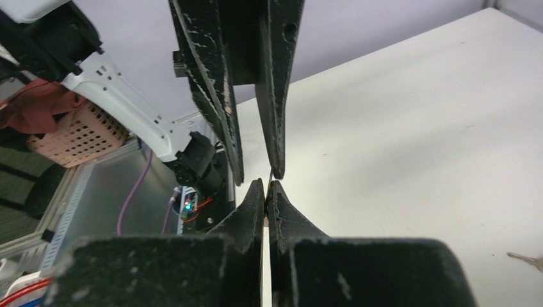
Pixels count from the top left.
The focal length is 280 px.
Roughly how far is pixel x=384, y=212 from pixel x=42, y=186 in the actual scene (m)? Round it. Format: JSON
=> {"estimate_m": 1.45}
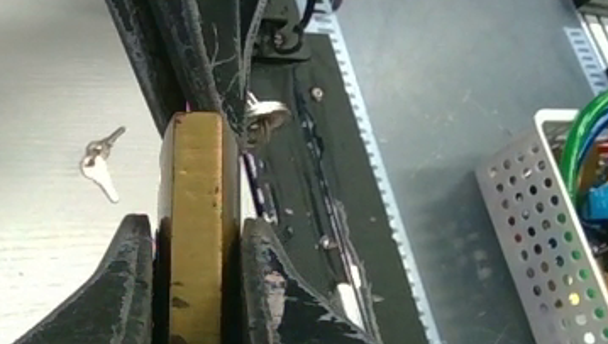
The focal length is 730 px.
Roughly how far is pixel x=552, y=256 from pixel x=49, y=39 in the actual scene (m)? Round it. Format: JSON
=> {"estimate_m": 0.42}
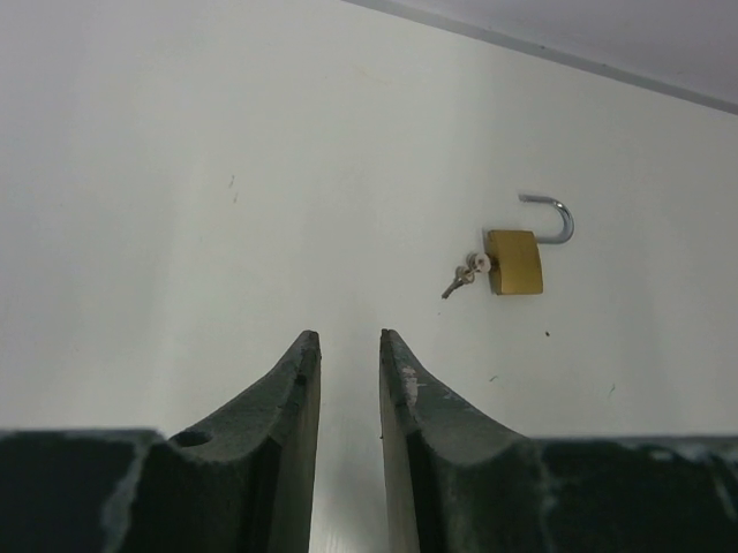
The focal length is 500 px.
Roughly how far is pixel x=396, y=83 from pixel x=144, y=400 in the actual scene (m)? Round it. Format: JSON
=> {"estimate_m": 0.40}
